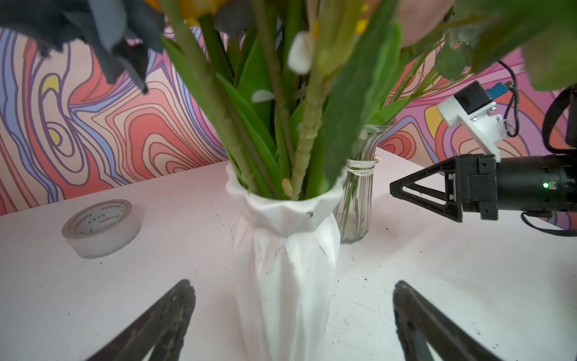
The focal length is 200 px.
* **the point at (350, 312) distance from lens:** 277 millimeters
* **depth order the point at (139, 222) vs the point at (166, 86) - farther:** the point at (166, 86)
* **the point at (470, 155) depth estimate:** 218 millimeters
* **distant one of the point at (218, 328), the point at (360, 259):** the point at (360, 259)
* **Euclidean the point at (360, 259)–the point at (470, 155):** 213 millimeters
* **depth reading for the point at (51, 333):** 253 millimeters
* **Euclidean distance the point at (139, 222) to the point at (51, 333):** 177 millimeters
